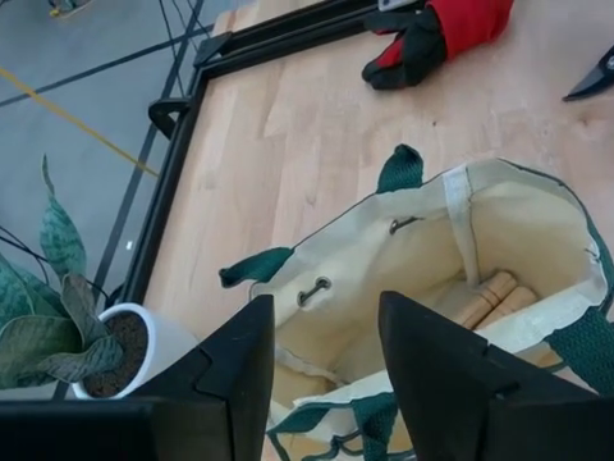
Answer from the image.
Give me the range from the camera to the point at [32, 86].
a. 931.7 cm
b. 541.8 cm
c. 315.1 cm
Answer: c
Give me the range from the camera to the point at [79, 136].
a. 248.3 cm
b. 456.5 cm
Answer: a
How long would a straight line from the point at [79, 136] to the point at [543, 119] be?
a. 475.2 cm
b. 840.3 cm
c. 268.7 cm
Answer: c
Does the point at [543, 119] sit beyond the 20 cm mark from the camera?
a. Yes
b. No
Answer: a
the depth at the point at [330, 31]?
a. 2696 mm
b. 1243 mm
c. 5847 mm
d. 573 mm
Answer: d
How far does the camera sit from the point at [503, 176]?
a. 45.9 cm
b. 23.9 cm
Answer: b
